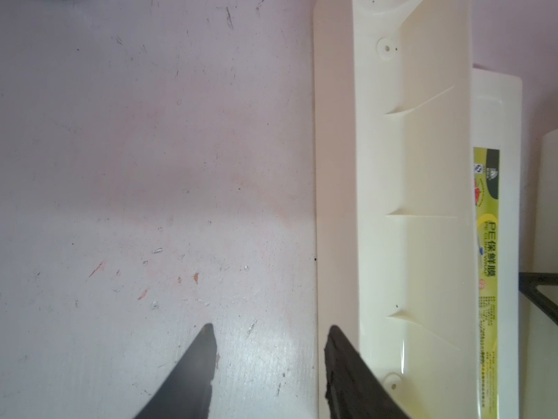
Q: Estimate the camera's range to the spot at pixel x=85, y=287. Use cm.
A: 16.2 centimetres
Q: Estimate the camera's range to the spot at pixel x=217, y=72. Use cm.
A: 18.2 centimetres
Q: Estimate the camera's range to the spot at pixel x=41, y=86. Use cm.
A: 15.6 centimetres
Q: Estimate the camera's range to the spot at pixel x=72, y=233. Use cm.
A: 16.0 centimetres
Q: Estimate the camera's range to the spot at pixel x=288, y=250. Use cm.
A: 19.5 centimetres
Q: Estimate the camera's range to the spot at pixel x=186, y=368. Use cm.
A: 7.0 centimetres
